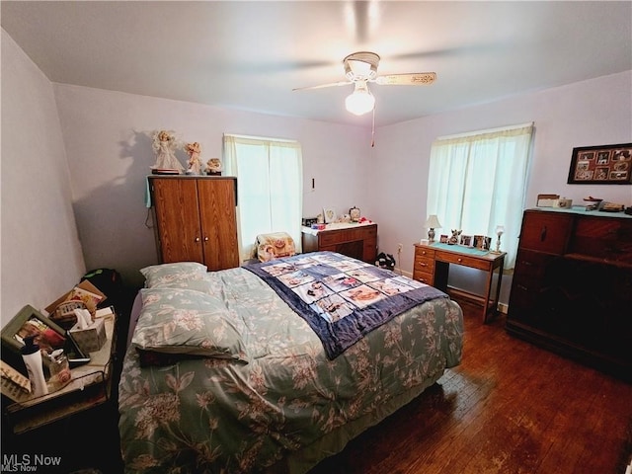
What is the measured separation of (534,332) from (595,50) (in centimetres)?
236

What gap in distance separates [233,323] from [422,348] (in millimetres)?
1253

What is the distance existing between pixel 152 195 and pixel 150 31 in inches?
51.9

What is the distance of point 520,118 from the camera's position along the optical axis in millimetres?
2756

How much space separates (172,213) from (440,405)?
279 cm

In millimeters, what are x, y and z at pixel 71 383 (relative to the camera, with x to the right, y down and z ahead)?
(-1103, 662, 1132)

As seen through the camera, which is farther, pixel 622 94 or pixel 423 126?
pixel 423 126

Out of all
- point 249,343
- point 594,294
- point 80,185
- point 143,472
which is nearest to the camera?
point 143,472

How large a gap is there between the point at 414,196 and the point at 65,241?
4140mm

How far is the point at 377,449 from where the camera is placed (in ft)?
4.91

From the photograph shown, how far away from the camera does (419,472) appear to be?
4.51ft

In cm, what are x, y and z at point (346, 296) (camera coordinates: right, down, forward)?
(22, 45, 187)

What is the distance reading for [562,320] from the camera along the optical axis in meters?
2.29

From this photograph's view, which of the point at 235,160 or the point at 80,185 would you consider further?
the point at 235,160

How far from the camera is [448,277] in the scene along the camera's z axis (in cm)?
361

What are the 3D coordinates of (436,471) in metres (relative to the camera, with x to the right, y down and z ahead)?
(0.67, 1.29, 1.38)

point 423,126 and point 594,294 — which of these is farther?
point 423,126

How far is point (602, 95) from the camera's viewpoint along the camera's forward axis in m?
2.24

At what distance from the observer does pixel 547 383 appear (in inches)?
78.2

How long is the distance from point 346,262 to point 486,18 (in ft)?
6.75

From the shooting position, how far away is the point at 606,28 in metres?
1.50

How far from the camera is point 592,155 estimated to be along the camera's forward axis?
2.33m

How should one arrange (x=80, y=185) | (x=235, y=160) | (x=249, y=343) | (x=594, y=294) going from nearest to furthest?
(x=249, y=343)
(x=594, y=294)
(x=80, y=185)
(x=235, y=160)
